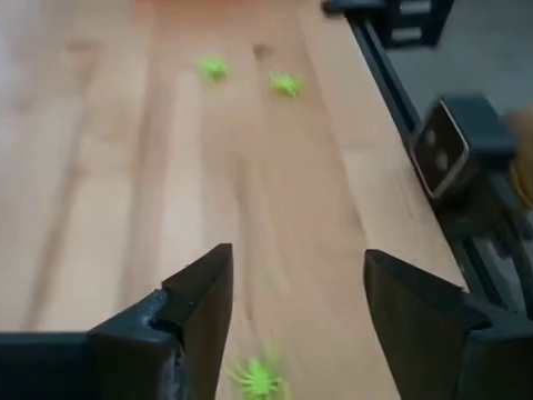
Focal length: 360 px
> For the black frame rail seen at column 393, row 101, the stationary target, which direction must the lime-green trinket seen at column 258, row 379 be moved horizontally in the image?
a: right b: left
a
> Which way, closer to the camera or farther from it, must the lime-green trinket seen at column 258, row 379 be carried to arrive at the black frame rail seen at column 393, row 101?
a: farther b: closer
a
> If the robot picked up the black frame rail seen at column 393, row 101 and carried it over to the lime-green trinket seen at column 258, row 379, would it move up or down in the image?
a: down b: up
a
